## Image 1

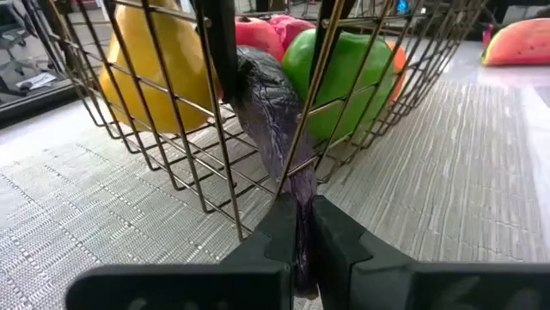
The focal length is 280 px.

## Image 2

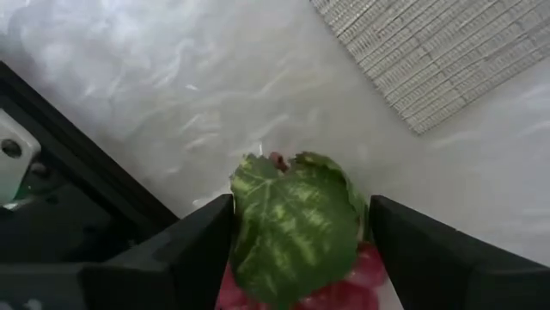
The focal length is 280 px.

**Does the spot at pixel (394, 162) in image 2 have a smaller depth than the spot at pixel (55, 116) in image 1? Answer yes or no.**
Yes.

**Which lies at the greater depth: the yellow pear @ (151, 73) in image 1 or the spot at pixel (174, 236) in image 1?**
spot at pixel (174, 236) in image 1

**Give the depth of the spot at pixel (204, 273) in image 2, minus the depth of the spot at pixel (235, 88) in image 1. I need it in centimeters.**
-6.6

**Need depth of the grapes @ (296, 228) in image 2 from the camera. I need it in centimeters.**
9.6

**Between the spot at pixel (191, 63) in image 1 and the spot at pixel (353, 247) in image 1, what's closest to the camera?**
spot at pixel (353, 247) in image 1

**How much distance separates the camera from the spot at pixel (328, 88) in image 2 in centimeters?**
13.5

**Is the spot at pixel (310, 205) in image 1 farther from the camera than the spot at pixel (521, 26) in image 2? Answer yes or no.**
No.

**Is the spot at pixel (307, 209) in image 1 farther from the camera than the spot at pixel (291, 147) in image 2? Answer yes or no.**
No.

